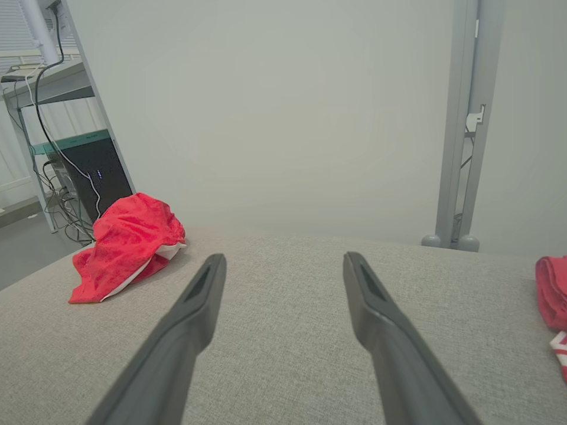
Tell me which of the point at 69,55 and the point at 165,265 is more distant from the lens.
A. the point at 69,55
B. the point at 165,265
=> A
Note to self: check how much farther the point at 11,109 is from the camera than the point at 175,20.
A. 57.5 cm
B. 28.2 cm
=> A
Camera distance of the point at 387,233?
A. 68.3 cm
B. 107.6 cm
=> A
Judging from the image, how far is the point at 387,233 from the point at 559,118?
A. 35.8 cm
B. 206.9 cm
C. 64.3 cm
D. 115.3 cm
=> A
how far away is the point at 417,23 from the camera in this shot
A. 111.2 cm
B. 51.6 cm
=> B
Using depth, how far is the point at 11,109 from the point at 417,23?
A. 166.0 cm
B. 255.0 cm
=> A
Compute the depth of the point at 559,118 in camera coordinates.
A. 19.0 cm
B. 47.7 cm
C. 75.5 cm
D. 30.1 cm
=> B
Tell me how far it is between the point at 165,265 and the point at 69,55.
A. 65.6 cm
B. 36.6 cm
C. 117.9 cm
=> C
